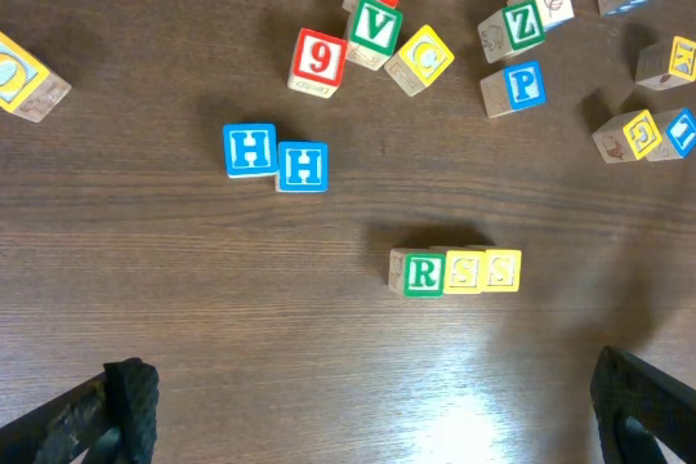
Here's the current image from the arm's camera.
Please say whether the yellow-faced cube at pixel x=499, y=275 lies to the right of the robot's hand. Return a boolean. True
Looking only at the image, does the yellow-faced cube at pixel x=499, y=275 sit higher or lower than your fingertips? Higher
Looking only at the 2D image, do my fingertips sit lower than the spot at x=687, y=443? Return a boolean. False
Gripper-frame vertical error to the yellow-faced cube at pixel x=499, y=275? Down: 9.0 centimetres
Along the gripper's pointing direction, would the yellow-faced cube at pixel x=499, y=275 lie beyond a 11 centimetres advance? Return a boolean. True
